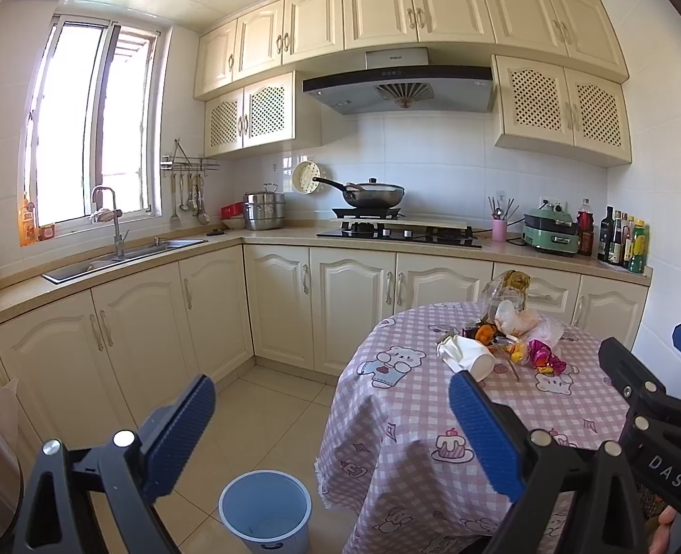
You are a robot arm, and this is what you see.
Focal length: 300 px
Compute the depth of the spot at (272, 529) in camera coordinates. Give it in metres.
about 0.658 m

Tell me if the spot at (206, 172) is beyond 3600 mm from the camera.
nope

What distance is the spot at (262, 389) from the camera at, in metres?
about 1.465 m

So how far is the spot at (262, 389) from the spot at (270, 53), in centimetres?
about 191.9 cm

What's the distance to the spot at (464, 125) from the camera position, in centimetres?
about 144.4 cm

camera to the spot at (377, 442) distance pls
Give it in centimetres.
about 40.6 cm

